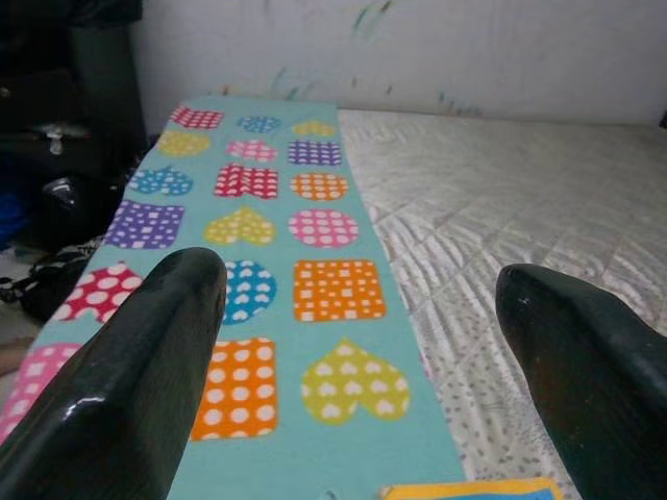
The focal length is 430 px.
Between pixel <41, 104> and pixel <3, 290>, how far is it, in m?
0.470 metres.
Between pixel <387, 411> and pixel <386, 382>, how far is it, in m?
0.040 metres.
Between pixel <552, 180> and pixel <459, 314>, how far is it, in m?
0.616 metres.
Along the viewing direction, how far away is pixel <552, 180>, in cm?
104.0 centimetres.
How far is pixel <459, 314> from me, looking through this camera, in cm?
60.9 centimetres.
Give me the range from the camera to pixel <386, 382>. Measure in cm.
49.8 centimetres.
